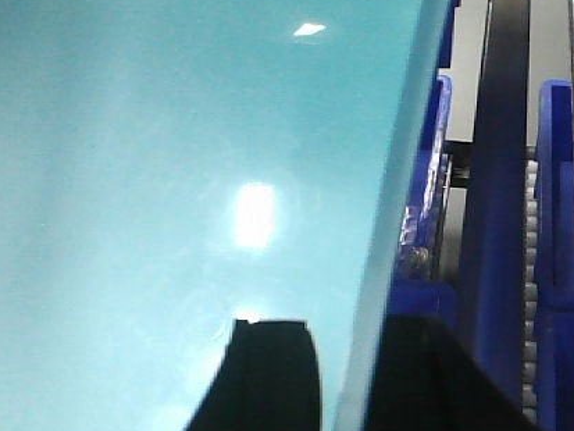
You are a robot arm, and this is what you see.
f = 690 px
depth of the point at (499, 59)
=> 61.1 cm
Distance from camera to the point at (352, 107): does it exceed 10 cm?
=> yes
Estimate the true distance between the point at (352, 107) and the point at (267, 125).
=> 2.8 cm
